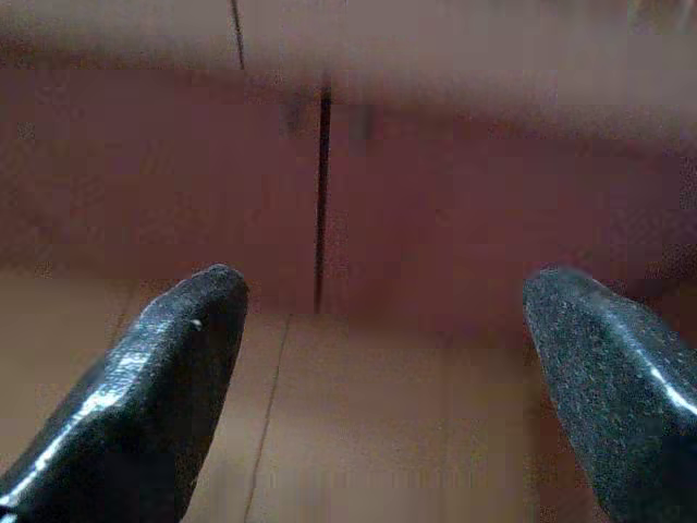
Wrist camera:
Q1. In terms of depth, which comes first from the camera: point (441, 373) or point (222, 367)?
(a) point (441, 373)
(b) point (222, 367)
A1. b

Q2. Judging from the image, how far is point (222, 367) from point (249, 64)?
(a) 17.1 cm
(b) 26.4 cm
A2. a

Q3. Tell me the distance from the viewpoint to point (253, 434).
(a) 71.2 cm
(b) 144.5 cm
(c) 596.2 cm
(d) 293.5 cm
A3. a

